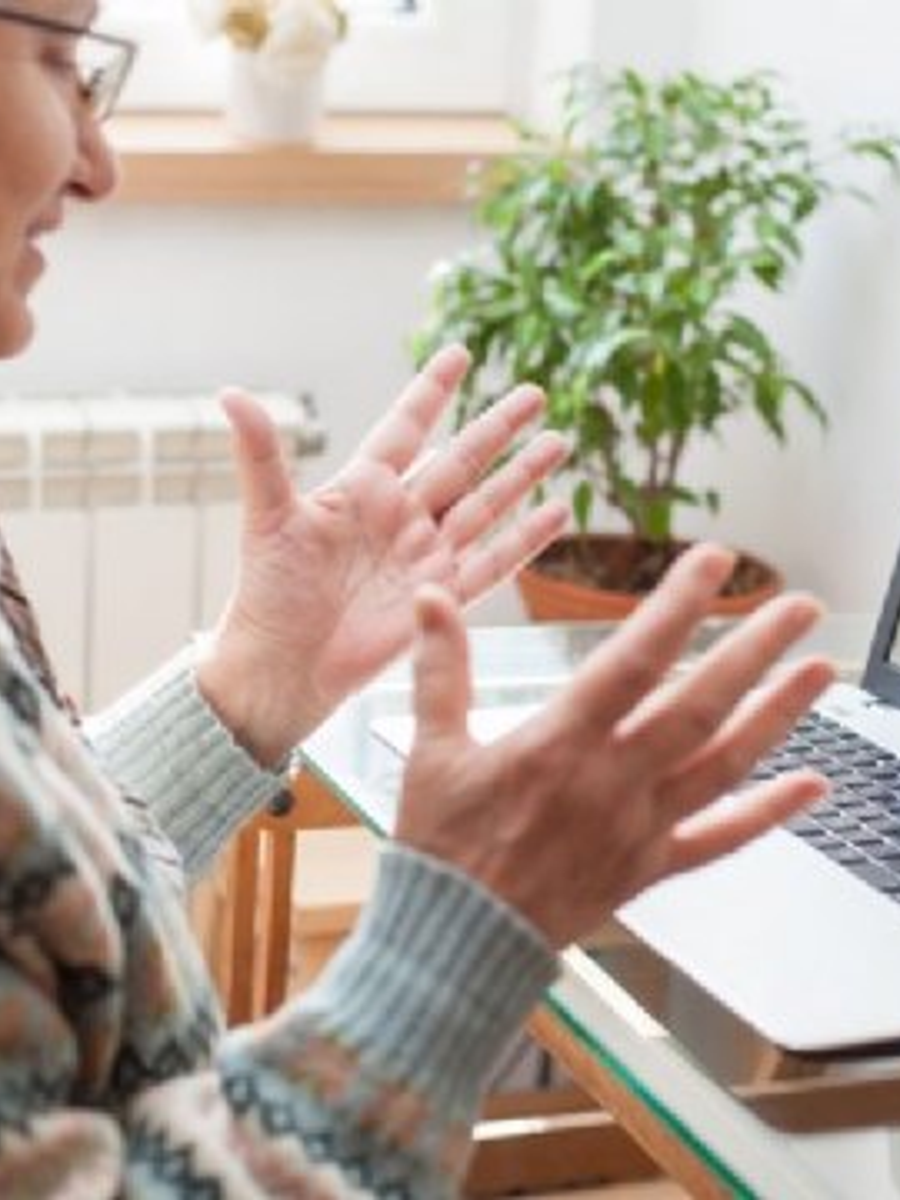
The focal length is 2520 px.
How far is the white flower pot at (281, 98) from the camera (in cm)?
250.4
